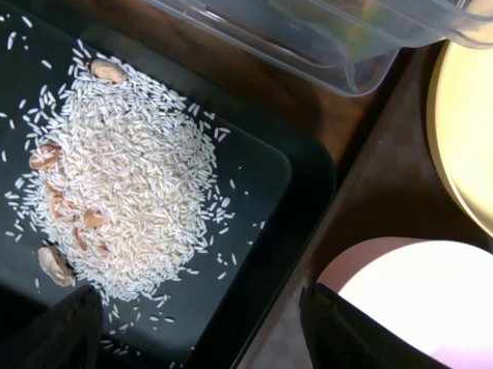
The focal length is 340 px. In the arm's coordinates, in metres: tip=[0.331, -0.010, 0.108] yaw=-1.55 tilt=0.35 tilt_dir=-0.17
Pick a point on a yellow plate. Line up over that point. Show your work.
Yellow plate: pixel (478, 88)
Going straight down, the gripper lands at: (184, 218)
Error right in the picture ≈ 0.178 m
Error up in the picture ≈ 0.080 m
Picture right, in the arm's axes = (cos(yaw), sin(yaw)) = (cos(-1.55), sin(-1.55)) = (0.021, -1.000)
Picture up, in the arm's axes = (-sin(yaw), cos(yaw)) = (1.000, 0.021)
Move = error right · picture right + error up · picture up = 0.178 · (0.021, -1.000) + 0.080 · (1.000, 0.021) = (0.084, -0.176) m
New position = tip + move = (0.331, -0.010) + (0.084, -0.176) = (0.415, -0.186) m
Distance to move = √(0.084² + (-0.176)²) = 0.195 m
Lined up to begin with (within 0.02 m)? 0.195 ≥ 0.02, so no
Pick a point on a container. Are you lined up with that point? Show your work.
Container: pixel (331, 37)
Going straight down, the gripper lands at: (184, 218)
Error right in the picture ≈ 0.078 m
Error up in the picture ≈ 0.102 m
Picture right, in the arm's axes = (cos(yaw), sin(yaw)) = (cos(-1.55), sin(-1.55)) = (0.021, -1.000)
Picture up, in the arm's axes = (-sin(yaw), cos(yaw)) = (1.000, 0.021)
Move = error right · picture right + error up · picture up = 0.078 · (0.021, -1.000) + 0.102 · (1.000, 0.021) = (0.104, -0.076) m
New position = tip + move = (0.331, -0.010) + (0.104, -0.076) = (0.435, -0.086) m
Distance to move = √(0.104² + (-0.076)²) = 0.129 m
Lined up (within 0.02 m)? 0.129 ≥ 0.02, so no
